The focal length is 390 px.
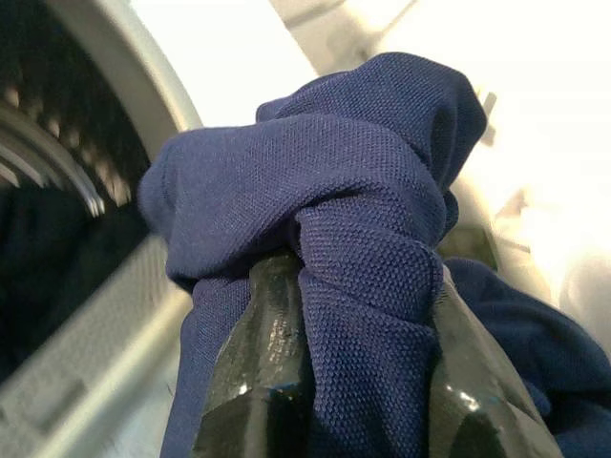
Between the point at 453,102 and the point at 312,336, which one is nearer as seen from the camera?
the point at 312,336

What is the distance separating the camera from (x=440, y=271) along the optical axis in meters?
0.065

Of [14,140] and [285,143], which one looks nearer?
[285,143]

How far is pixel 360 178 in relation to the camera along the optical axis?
0.068 m

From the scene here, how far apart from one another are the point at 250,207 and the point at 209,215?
0.055ft

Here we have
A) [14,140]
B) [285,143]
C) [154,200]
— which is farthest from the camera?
[14,140]

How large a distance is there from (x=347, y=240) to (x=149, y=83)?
19.9 cm

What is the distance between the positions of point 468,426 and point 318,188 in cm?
4.3

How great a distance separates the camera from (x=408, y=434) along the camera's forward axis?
59 mm

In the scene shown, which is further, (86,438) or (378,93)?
(86,438)

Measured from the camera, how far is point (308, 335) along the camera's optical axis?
62 millimetres

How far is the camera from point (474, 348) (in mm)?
59

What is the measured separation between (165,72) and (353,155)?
0.179 metres

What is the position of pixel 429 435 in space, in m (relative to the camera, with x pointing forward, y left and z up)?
(0.061, -0.019, -0.033)

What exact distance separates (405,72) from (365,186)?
0.039 m

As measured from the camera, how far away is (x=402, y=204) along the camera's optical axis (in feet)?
0.218

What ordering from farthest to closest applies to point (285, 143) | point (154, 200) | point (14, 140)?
point (14, 140) → point (154, 200) → point (285, 143)

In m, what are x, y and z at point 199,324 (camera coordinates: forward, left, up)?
(0.097, 0.027, -0.024)

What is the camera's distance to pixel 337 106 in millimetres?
89

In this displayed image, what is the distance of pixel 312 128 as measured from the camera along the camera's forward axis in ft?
0.257

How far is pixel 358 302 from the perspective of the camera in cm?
6.1

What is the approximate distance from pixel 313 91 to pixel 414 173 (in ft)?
0.127

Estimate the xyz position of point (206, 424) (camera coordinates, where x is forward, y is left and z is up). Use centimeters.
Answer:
(5.5, 1.4, -2.8)
